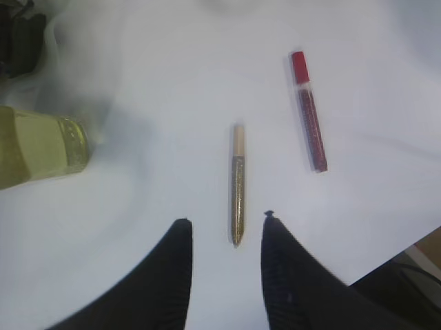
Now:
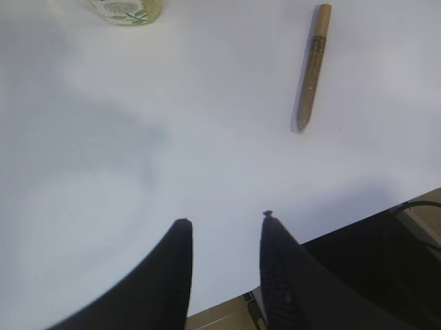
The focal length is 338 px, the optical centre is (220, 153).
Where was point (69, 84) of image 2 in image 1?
[14, 242]
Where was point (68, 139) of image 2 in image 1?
[23, 292]
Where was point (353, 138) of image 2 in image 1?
hidden
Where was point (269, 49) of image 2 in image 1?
[195, 172]
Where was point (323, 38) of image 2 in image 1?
[241, 157]
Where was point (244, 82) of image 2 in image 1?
[177, 207]
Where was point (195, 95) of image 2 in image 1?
[133, 228]
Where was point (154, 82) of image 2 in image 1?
[93, 224]
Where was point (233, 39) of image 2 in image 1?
[159, 170]
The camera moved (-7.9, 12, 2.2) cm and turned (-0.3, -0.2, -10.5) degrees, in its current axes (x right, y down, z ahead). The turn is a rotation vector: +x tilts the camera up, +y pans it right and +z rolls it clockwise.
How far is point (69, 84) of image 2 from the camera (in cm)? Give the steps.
Same point in image 1: (14, 242)
Lens distortion: small
Corrected for the turn = (14, 242) rotated by (0.3, 0.2, 10.5) degrees = (3, 201)
Disparity in y = 201 - 84 = 117 px
Pixels from centre = 201 - 153 = 48 px
Depth = (focal length * move down - pixels from centre * move ahead) / disparity = (338 * 12 - 48 * 2.2) / 117 = (4056 - 105.6) / 117 = 3950.4 / 117 = 33.8 cm
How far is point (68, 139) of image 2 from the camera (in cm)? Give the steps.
Same point in image 1: (23, 292)
Lens distortion: small
Corrected for the turn = (23, 292) rotated by (0.3, 0.2, 10.5) degrees = (3, 252)
Disparity in y = 252 - 139 = 113 px
Pixels from centre = 252 - 153 = 99 px
Depth = (focal length * move down - pixels from centre * move ahead) / disparity = (338 * 12 - 99 * 2.2) / 113 = (4056 - 217.8) / 113 = 3838.2 / 113 = 34.0 cm
